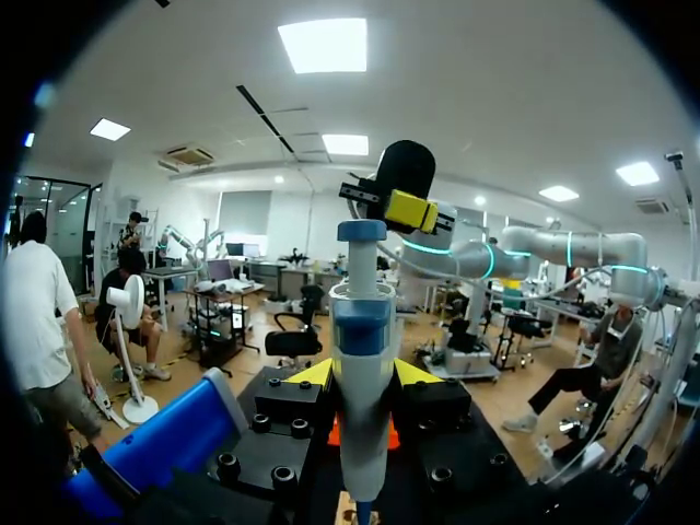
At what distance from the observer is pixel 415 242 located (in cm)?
41.8

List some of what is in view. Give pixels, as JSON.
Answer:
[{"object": "pipette", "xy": [361, 317]}]

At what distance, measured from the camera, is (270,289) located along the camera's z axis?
16.937 ft

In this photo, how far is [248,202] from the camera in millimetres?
4967

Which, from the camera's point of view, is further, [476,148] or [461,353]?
[476,148]

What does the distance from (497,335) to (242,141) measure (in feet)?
16.34

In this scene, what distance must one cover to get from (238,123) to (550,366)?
16.258 feet

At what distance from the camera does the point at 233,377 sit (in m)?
1.68

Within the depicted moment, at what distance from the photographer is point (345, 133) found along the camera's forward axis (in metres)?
2.52

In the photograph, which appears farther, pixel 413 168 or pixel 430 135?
pixel 430 135

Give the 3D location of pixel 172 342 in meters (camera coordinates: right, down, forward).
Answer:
(-2.168, 0.796, 1.928)

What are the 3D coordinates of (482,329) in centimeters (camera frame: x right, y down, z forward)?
(183.1, 84.2, 308.0)

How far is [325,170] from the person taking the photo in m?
3.65

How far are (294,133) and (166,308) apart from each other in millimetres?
3372

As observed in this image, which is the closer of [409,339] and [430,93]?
[430,93]

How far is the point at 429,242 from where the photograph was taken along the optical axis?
415 mm

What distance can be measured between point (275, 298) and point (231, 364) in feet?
7.03

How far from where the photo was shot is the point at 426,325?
4016 millimetres
